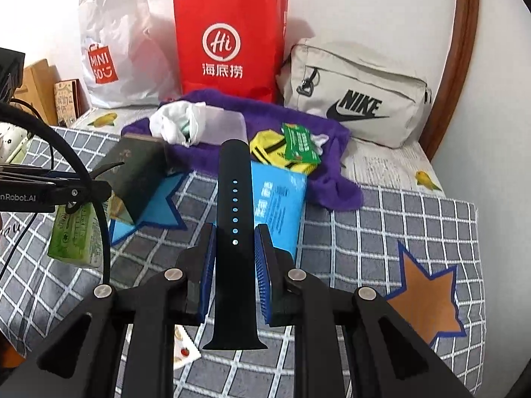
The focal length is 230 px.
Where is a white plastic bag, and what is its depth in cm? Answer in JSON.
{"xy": [114, 40], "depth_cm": 39.3}
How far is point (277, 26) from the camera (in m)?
0.393
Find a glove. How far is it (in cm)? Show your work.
Pixel: (173, 123)
Edges: (149, 120), (204, 125)
Apparent size = sqrt((204 - 149)^2 + (125 - 120)^2) = 55 px
True size ≈ 9.9 cm
Depth = focal length * true size / apparent size = 230 * 9.9 / 55 = 41.4 cm
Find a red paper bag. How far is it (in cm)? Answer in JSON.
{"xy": [229, 43], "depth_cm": 43.3}
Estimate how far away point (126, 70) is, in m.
0.442
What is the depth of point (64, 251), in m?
0.146
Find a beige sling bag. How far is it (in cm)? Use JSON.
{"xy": [354, 92], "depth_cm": 40.8}
